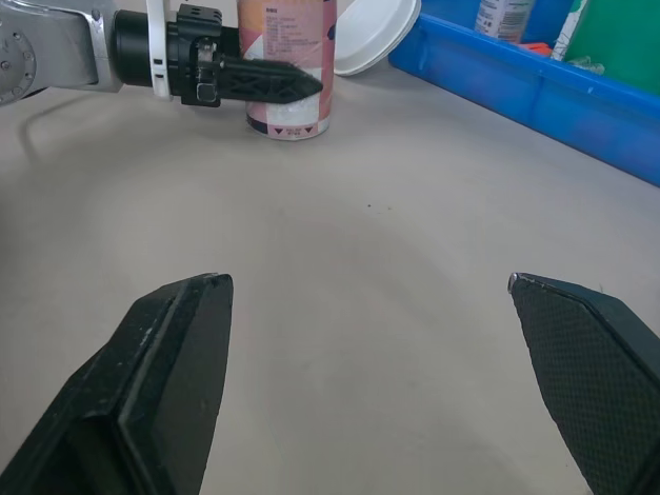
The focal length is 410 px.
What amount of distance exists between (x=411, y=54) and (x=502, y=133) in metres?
0.130

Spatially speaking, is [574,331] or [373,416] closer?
[574,331]

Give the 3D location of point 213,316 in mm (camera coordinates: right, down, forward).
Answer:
(-23, 14, 83)

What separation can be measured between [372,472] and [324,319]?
7.2cm

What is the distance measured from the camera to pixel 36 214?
243mm

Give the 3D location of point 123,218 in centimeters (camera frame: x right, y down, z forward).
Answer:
(-12.3, -1.7, 24.6)

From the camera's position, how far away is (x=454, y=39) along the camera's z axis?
372mm

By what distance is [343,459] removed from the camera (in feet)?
0.503

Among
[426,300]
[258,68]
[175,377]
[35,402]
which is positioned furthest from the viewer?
[258,68]

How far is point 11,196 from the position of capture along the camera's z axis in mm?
253

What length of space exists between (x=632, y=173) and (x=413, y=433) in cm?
29.6

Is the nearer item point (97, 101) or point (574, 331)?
point (574, 331)

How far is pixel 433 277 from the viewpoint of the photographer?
22.9 centimetres

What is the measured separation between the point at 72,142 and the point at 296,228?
0.188 metres

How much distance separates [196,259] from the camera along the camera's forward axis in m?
0.226

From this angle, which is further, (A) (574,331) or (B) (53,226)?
(B) (53,226)

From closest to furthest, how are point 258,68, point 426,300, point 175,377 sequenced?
1. point 175,377
2. point 426,300
3. point 258,68

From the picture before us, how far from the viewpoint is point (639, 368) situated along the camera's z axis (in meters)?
0.061

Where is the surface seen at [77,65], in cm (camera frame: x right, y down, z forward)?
(-16.8, -12.1, 27.3)

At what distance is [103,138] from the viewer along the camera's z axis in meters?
0.310

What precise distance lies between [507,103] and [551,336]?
348 millimetres

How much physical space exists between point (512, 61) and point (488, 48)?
23 millimetres

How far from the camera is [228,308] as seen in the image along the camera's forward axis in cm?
9.7
